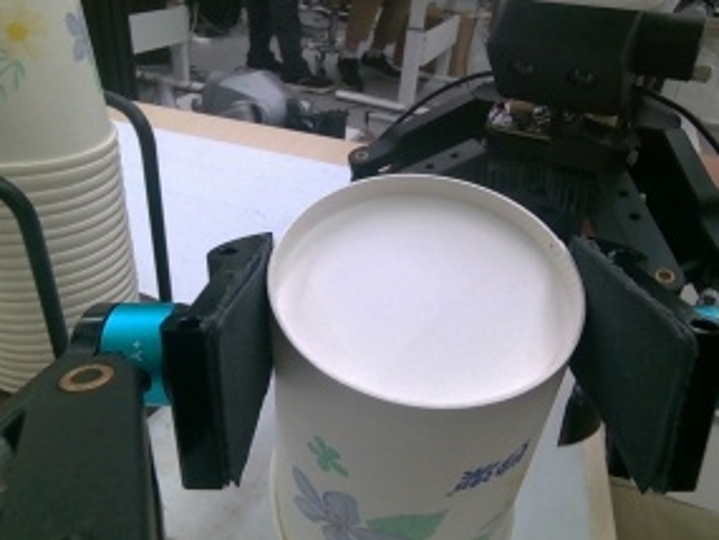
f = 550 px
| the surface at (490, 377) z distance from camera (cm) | 8.4 |
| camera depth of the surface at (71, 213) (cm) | 21.4 |
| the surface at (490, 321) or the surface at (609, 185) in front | surface at (490, 321) |
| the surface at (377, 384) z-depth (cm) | 8.3 |
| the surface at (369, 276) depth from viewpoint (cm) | 9.8 |
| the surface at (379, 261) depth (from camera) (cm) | 10.1 |
